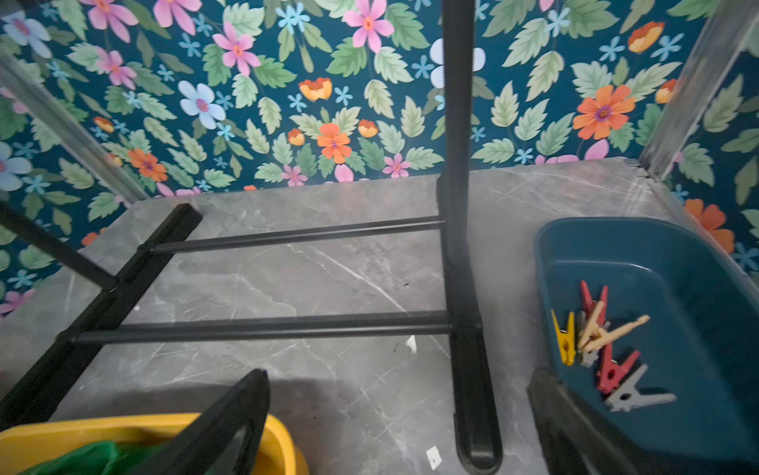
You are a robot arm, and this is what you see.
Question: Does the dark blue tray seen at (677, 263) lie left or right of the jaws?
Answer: right

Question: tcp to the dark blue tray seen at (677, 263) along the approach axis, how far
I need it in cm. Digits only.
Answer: 18.8

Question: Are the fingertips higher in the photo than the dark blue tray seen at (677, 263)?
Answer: no

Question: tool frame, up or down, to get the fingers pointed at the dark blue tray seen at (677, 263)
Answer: down

